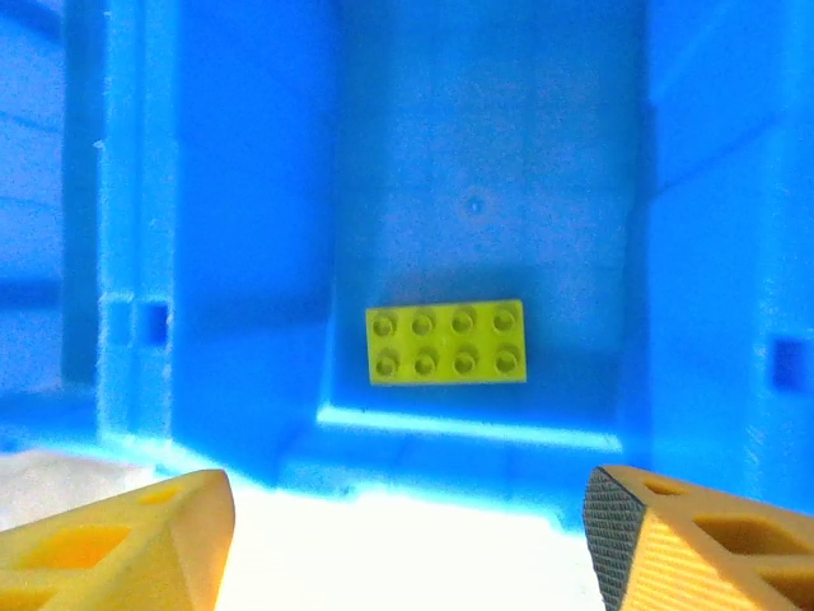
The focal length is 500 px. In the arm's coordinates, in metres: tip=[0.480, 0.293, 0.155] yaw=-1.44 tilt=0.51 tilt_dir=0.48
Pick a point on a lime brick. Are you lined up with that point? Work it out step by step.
Lime brick: pixel (445, 341)
Spot straight below the gripper: (463, 391)
Offset right in the picture ~ -0.005 m
Offset up in the picture ~ 0.023 m
Picture right, in the arm's axes = (cos(yaw), sin(yaw)) = (cos(-1.44), sin(-1.44)) = (0.130, -0.991)
Picture up, in the arm's axes = (-sin(yaw), cos(yaw)) = (0.991, 0.130)
Move = offset right * picture right + offset up * picture up = -0.005 * (0.130, -0.991) + 0.023 * (0.991, 0.130) = (0.022, 0.008) m
New position = tip + move = (0.480, 0.293) + (0.022, 0.008) = (0.502, 0.301) m
Length of the move = sqrt(0.022**2 + 0.008**2) = 0.023 m
Lined up (within 0.02 m)? 0.023 >= 0.02, so no
